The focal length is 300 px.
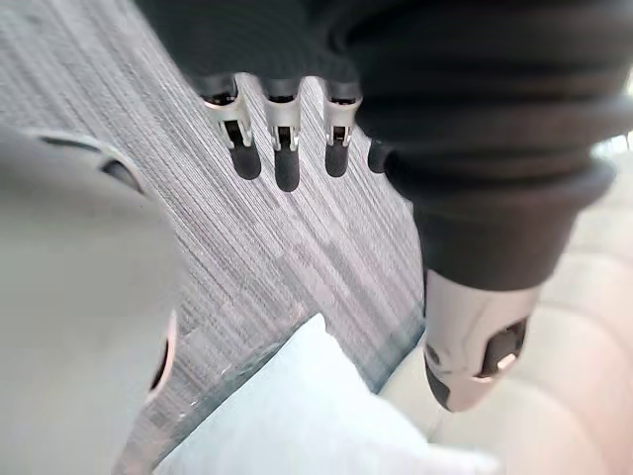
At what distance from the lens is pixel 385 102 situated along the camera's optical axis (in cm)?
5.5

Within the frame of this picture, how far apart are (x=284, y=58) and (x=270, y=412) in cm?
54.5

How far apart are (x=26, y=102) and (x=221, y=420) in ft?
1.87

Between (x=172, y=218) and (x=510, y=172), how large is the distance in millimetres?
555

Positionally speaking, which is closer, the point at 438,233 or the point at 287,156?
the point at 438,233

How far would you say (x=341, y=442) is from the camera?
1.413ft

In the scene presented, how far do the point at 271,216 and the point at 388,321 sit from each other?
40.9cm

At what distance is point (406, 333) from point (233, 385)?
0.47m

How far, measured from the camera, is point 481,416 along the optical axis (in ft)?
1.76

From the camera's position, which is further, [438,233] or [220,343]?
[220,343]

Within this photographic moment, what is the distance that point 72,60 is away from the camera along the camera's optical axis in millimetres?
451

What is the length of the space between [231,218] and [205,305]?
0.17 metres

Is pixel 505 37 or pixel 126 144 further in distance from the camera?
pixel 126 144

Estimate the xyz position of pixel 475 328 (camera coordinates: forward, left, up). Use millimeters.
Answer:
(65, -33, -18)

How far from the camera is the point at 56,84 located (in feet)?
1.44

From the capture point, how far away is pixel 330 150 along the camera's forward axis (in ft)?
0.57

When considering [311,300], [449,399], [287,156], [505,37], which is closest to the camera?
[505,37]

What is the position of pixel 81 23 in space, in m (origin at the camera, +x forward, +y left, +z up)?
(0.457, 0.376, 0.342)

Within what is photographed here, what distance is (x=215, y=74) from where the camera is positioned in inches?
3.21

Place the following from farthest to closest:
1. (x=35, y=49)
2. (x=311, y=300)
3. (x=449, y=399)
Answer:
(x=311, y=300), (x=35, y=49), (x=449, y=399)

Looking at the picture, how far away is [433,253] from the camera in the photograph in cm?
6.4

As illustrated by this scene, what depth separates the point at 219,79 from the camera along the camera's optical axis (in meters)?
0.11

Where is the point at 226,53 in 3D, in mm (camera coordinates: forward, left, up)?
(72, 24, 46)
